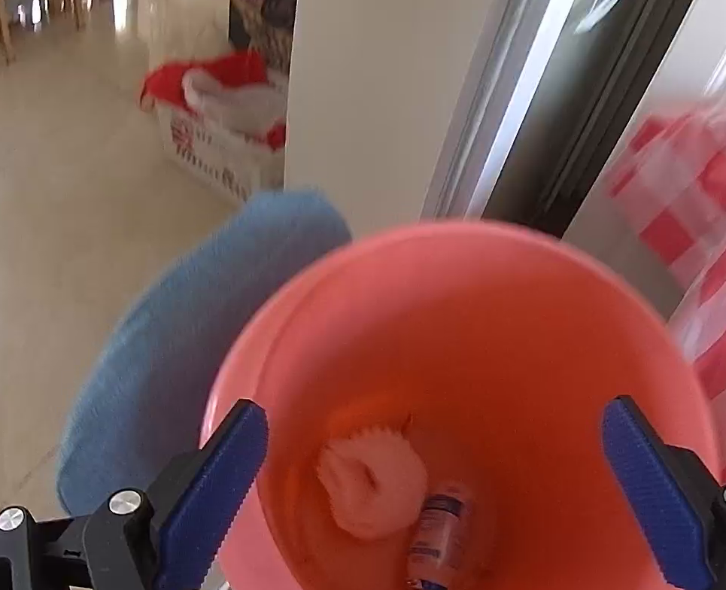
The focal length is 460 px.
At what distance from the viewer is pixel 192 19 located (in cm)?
150.4

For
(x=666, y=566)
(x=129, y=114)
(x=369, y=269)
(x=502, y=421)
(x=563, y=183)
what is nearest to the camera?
(x=666, y=566)

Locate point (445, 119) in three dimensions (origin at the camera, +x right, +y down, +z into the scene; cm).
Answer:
(5.3, -11.7, 28.9)

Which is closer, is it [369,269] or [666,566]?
[666,566]

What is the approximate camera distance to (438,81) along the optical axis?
0.920 ft

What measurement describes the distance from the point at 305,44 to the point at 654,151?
0.399 m

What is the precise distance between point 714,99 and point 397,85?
0.378 metres

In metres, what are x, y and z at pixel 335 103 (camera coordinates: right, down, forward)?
(-0.029, -0.172, 0.396)

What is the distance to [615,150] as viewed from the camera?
500 mm

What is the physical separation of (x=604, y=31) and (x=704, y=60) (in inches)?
6.09

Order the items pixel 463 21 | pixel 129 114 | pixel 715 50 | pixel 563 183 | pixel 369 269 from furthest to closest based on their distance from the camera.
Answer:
pixel 129 114
pixel 563 183
pixel 715 50
pixel 463 21
pixel 369 269

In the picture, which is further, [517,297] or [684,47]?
[684,47]

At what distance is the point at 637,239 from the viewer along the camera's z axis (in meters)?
0.536

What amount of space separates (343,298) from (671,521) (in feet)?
0.527

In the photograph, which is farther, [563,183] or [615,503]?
[563,183]

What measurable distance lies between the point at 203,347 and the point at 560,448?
223mm

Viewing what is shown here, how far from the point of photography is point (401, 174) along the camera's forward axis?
357 mm

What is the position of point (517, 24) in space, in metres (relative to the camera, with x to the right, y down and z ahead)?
(0.080, -0.149, 0.212)

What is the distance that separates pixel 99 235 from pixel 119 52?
0.930 m

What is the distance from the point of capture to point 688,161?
15.99 inches

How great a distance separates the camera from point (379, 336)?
0.256 meters

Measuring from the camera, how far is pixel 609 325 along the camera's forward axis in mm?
221

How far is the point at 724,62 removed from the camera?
0.345m
